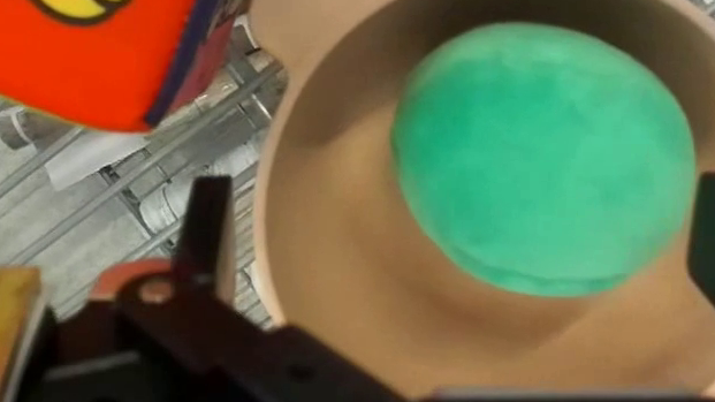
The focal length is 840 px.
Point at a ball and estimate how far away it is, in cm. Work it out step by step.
Location: (540, 135)
Endpoints: (506, 288), (579, 32)
Size in pixels = sqrt((579 - 506)^2 + (288 - 32)^2) = 266 px
True size ≈ 5.9 cm
Distance = focal length * true size / size in pixels = 840 * 5.9 / 266 = 18.6 cm
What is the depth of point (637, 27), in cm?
19.2
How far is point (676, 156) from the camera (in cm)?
17.5
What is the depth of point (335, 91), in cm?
20.9
